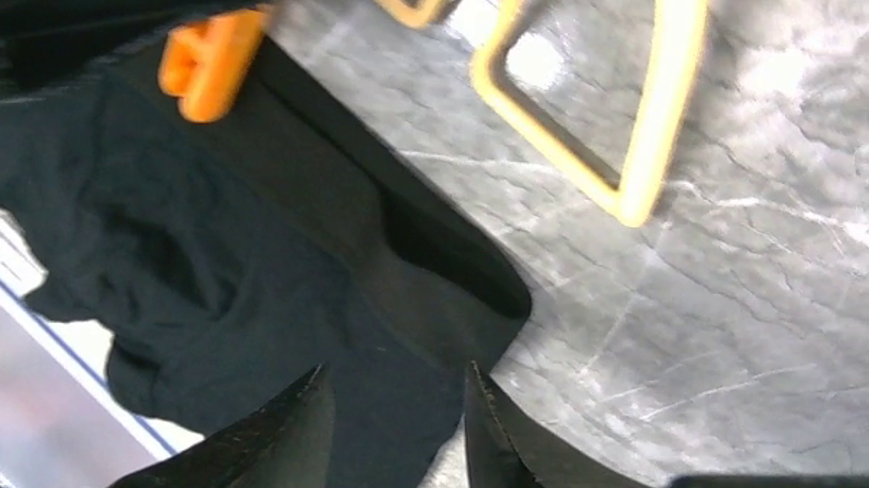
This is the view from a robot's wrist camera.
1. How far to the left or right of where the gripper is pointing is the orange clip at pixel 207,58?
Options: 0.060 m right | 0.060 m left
0.060 m left
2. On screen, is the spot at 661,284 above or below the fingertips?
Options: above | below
above
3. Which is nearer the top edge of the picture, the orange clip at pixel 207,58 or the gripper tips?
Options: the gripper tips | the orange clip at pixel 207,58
the orange clip at pixel 207,58
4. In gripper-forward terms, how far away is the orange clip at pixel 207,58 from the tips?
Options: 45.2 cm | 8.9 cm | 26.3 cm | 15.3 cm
8.9 cm
